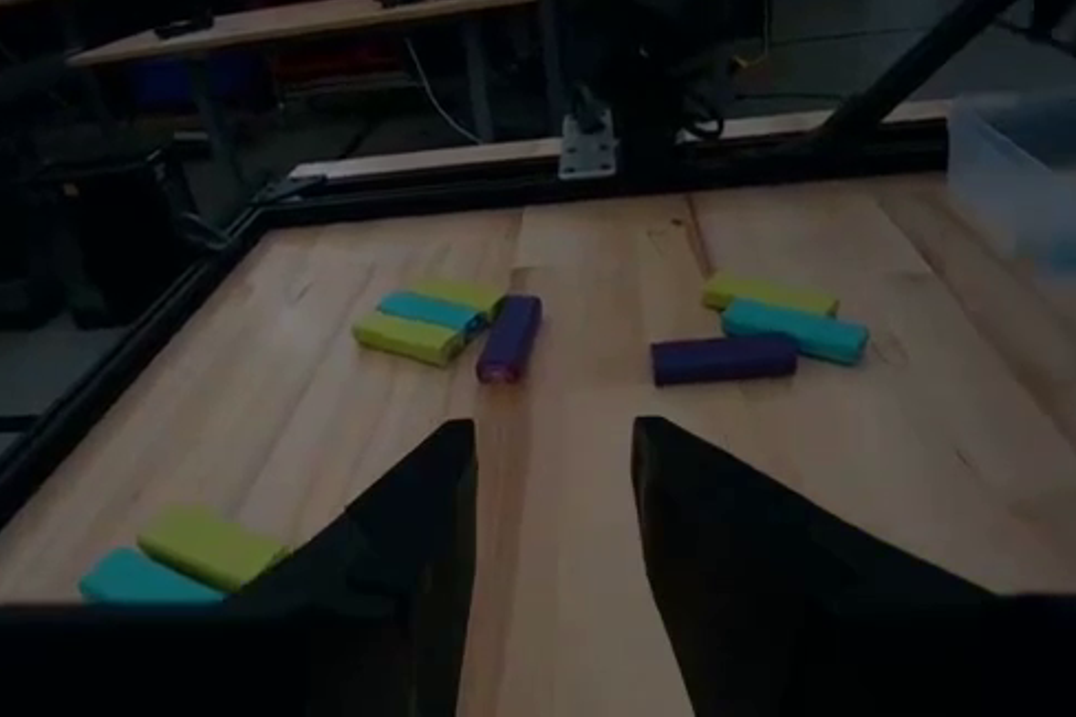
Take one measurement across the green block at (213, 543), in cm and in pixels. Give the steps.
True size ≈ 2.7 cm
Endpoints: (197, 578), (223, 522)
Apparent size = √((223 - 197)² + (578 - 522)²) = 62 px
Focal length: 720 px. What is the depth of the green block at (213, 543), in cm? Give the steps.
Distance from the camera = focal length × true size / apparent size = 720 × 2.7 / 62 = 31.4 cm
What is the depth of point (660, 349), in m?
0.40
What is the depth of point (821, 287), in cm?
45.8
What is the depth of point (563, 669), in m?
0.26
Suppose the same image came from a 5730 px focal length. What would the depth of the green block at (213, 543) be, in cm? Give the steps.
Distance from the camera = focal length × true size / apparent size = 5730 × 2.7 / 62 = 249.5 cm
